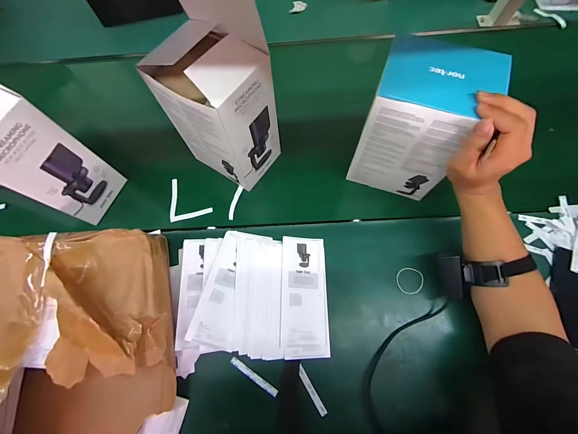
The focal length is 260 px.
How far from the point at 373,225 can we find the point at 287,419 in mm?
350

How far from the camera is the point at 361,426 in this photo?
0.392 m

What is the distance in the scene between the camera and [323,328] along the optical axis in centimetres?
43.5

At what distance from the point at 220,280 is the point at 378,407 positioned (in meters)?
0.311

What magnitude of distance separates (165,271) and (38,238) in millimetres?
203

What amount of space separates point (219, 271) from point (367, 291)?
259 mm

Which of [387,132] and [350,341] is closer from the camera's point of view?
[387,132]

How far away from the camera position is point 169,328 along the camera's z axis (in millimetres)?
408

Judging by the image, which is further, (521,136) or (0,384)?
(0,384)

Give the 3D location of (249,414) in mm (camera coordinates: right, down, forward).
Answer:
(-61, 305, 406)

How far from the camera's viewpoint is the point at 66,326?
35.6 cm

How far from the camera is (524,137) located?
0.291 m

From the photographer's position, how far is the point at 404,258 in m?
0.474

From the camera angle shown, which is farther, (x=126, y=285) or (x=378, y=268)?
(x=378, y=268)

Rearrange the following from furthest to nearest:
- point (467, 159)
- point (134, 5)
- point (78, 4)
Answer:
point (78, 4) > point (134, 5) > point (467, 159)

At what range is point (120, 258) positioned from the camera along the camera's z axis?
401 millimetres

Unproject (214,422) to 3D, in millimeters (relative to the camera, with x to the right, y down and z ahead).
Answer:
(-114, 316, 404)

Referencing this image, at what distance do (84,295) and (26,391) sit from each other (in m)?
0.213

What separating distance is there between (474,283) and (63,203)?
687 millimetres

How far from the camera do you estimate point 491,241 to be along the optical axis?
0.373 meters

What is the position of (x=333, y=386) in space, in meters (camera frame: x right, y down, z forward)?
(0.070, 0.266, 0.414)

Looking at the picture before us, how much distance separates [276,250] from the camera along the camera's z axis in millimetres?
465

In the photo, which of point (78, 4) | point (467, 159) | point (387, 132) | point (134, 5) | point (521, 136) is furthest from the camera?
point (78, 4)
